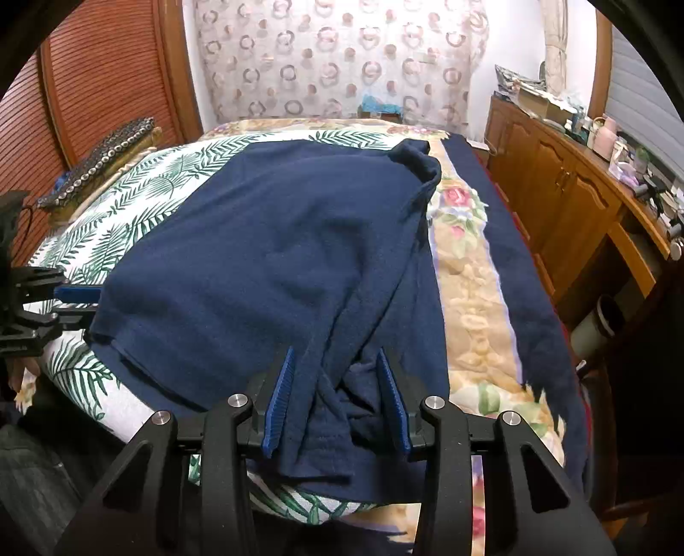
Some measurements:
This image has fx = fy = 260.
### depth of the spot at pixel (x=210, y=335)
4.9 in

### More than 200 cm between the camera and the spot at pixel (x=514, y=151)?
no

